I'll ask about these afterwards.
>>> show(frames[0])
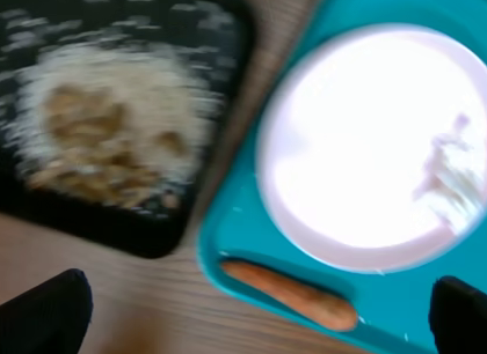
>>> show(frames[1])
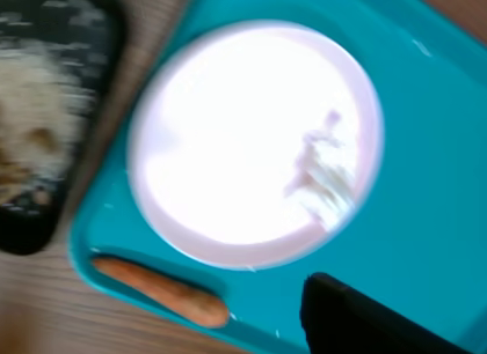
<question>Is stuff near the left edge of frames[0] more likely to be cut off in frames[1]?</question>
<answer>yes</answer>
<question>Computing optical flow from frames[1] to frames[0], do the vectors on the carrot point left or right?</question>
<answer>right</answer>
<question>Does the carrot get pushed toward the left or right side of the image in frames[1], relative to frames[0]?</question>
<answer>left</answer>
